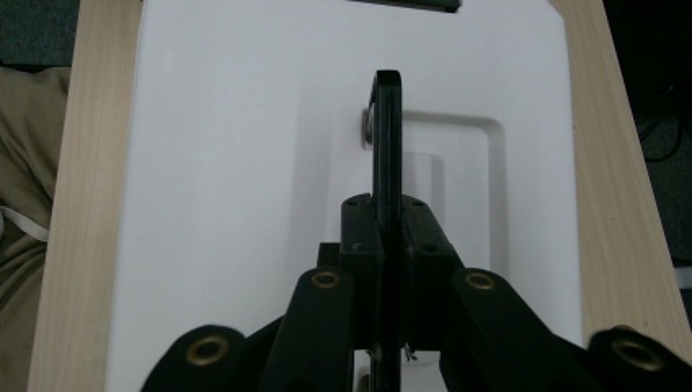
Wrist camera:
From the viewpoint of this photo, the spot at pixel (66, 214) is 11 inches away.
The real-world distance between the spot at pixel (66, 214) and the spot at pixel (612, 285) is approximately 21 inches.
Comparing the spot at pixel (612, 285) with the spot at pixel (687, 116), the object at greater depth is the spot at pixel (687, 116).
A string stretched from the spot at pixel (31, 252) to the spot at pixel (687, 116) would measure 79 inches.
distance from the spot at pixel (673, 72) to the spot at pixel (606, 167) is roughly 43 inches
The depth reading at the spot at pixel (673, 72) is 44 inches.
